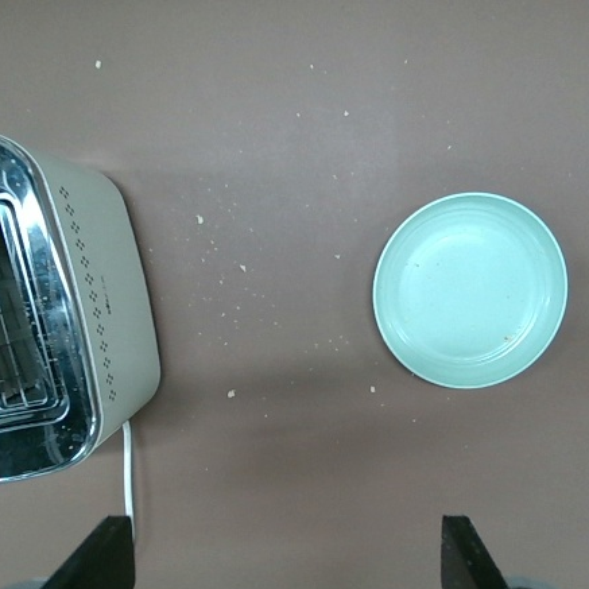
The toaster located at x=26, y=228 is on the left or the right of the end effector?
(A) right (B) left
(B) left

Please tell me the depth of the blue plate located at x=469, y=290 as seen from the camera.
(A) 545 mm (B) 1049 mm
(A) 545 mm

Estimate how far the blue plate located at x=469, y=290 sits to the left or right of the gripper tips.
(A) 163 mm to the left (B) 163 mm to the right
(B) 163 mm to the right

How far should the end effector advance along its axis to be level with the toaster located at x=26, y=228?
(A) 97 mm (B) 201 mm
(B) 201 mm

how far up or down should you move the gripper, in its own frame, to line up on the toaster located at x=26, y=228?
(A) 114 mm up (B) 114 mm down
(A) 114 mm up

